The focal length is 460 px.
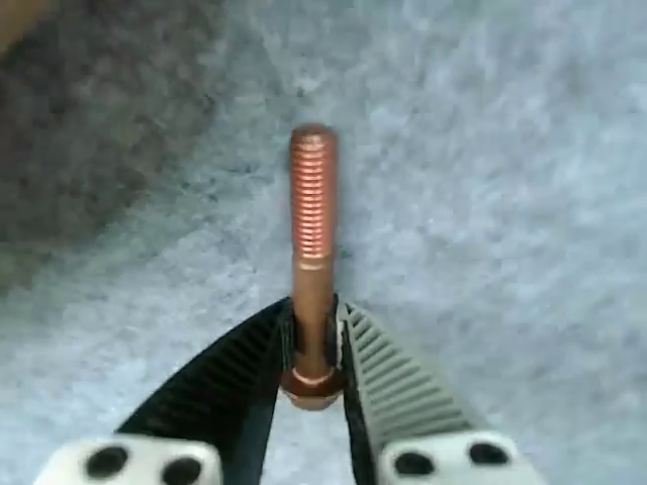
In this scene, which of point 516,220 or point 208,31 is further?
point 516,220

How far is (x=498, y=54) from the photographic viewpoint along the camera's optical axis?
2.94 inches

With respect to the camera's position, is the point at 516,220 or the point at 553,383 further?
the point at 553,383

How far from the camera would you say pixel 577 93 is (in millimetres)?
80

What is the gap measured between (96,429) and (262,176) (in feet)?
0.398

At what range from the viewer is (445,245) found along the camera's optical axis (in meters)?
0.104

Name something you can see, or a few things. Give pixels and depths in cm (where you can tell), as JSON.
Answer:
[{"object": "copper bolt", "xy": [312, 221]}, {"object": "grey carpet", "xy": [505, 153], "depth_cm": 8.8}]

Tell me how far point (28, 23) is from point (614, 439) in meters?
0.215

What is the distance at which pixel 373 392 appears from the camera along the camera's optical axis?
9.2 centimetres

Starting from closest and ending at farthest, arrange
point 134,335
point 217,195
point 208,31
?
point 208,31 < point 217,195 < point 134,335

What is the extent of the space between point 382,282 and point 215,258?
40 millimetres

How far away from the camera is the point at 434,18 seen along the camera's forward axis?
0.232 ft

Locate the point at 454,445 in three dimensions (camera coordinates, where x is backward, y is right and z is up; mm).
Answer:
(-75, 22, -34)

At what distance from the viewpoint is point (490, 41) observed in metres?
0.073

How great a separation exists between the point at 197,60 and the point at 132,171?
0.093 feet

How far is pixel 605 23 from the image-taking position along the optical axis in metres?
0.072

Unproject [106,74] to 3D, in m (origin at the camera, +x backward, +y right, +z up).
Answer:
(-0.076, -0.035, 0.027)

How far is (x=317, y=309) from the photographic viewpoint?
0.371ft
